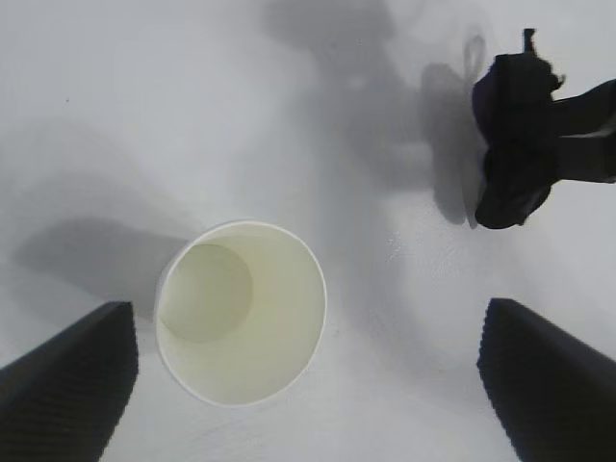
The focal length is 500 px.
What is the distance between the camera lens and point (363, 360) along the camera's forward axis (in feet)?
0.944

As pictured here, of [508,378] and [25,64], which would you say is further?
[25,64]

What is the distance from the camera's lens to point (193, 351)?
0.765 ft

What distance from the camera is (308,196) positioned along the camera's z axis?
0.277m

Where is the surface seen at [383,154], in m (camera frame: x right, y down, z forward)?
(0.042, -0.038, 0.299)

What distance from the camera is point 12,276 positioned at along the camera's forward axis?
0.216 meters

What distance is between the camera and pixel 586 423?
0.271ft

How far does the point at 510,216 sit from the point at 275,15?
0.600 feet

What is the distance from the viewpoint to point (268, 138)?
0.269 m

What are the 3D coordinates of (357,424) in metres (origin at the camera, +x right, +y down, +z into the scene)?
(0.025, 0.117, 0.284)

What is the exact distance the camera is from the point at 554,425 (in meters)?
0.093

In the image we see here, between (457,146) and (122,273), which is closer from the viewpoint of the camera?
(122,273)

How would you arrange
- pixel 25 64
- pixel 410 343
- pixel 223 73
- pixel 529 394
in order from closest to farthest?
pixel 529 394 < pixel 25 64 < pixel 223 73 < pixel 410 343

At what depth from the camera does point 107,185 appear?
234 mm

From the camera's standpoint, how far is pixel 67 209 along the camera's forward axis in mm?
226

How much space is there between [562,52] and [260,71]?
0.718ft

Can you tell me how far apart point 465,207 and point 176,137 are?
0.183 metres

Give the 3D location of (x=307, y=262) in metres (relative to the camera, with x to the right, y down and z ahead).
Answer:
(-0.003, 0.018, 0.208)

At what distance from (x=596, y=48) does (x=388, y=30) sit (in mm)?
170

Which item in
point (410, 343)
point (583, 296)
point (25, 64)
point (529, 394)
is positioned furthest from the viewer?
point (583, 296)

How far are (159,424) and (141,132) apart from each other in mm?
141

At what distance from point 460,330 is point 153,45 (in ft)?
0.791

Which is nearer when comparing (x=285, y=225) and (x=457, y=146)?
(x=285, y=225)
